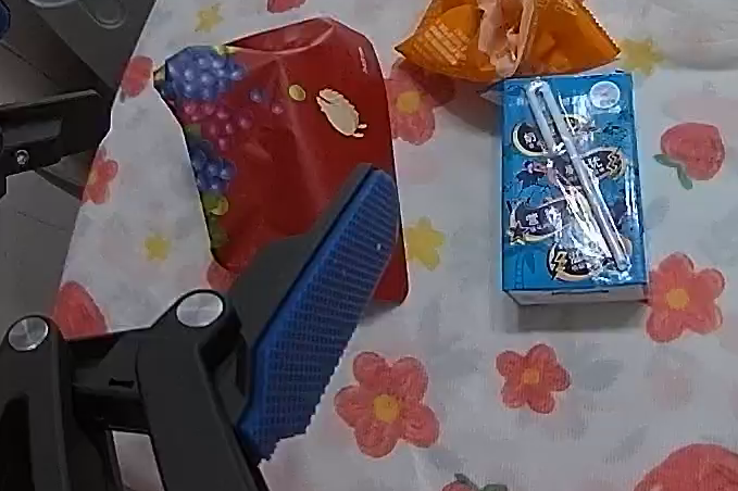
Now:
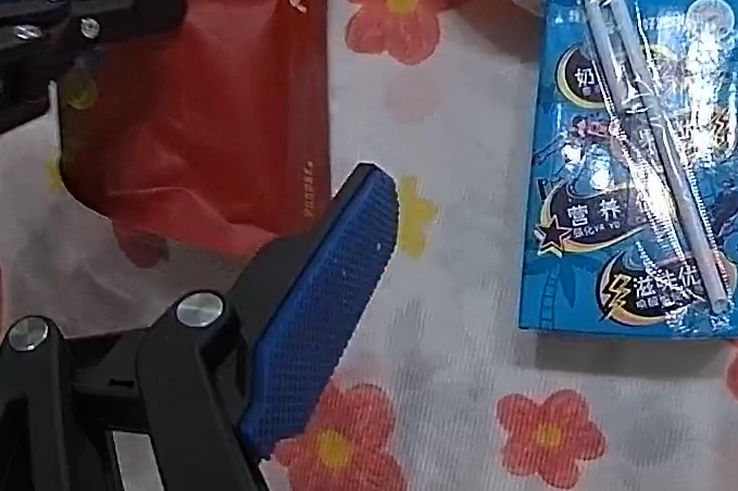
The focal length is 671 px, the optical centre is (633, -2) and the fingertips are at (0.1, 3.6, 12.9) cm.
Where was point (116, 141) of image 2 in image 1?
[244, 232]
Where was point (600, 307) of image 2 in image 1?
[550, 272]
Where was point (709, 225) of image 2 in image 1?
[612, 218]
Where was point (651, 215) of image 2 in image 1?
[576, 215]
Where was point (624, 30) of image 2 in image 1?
[551, 107]
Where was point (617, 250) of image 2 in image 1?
[557, 237]
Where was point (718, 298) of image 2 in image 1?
[621, 260]
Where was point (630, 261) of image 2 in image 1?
[566, 243]
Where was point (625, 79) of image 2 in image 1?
[554, 136]
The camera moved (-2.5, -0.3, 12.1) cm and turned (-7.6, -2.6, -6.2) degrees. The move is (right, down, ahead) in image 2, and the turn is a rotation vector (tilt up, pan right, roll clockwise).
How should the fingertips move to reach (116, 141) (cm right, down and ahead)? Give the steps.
Match in image 1: (244, 232)
Lens distortion: too large to triangulate
Depth ≈ 15.2 cm
Right of the camera ≈ -15.4 cm
Down from the camera ≈ 4.3 cm
Offset = (right, down, depth) - fingertips = (-15.4, 4.3, 15.2) - (0.1, 3.6, 12.9) = (-15.5, 0.7, 2.3) cm
Between the fingers? no
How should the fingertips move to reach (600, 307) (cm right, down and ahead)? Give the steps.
Match in image 1: (550, 272)
Lens distortion: noticeable, but triangulation still works here
With the camera's turn undone = (550, 272) rotated by (7.6, 2.6, 6.2) degrees = (561, 164)
Disparity in y = 164 - 307 = -143 px
Pixels from centre = 164 - (-2) = 166 px
Depth = (focal length * move down - pixels from centre * move ahead) / disparity = (671 * (-0.3) - 166 * 12.1) / (-143) = (-201.3 - 2008.6) / (-143) = -2209.9 / (-143) = 15.5 cm
Right of the camera ≈ -0.8 cm
Down from the camera ≈ 7.8 cm
Offset = (right, down, depth) - fingertips = (-0.8, 7.8, 15.5) - (0.1, 3.6, 12.9) = (-0.9, 4.2, 2.6) cm
Between the fingers? no
